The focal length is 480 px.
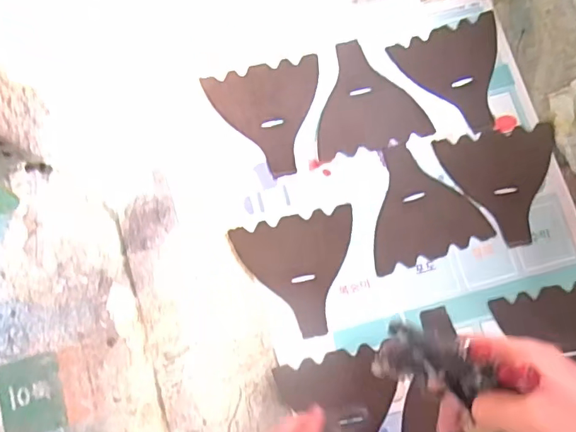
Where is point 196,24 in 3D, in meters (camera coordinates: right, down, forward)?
(-0.107, -0.223, 0.557)

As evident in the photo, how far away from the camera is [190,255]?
551 millimetres

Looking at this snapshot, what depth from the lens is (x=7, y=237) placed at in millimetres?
561

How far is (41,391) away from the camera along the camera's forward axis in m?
0.536

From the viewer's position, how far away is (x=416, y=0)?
0.598m

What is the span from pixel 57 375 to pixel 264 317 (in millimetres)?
242

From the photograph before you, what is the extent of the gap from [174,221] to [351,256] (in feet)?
0.689

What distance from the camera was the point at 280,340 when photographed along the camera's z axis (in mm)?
536

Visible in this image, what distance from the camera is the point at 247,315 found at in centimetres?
54.6

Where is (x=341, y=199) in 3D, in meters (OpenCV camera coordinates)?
(0.063, -0.019, 0.557)

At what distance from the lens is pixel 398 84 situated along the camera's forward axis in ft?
1.899

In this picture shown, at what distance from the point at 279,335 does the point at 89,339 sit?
8.57 inches

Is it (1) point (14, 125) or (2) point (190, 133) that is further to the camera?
(2) point (190, 133)

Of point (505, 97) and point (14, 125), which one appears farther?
point (505, 97)

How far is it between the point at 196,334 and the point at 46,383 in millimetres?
178

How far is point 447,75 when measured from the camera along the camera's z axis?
583 mm

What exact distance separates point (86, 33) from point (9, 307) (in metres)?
0.318

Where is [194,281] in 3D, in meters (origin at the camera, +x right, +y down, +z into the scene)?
(-0.108, 0.076, 0.549)

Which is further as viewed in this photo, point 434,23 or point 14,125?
point 434,23

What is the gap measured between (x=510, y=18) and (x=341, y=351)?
45.9 cm

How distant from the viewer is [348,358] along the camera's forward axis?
20.96 inches
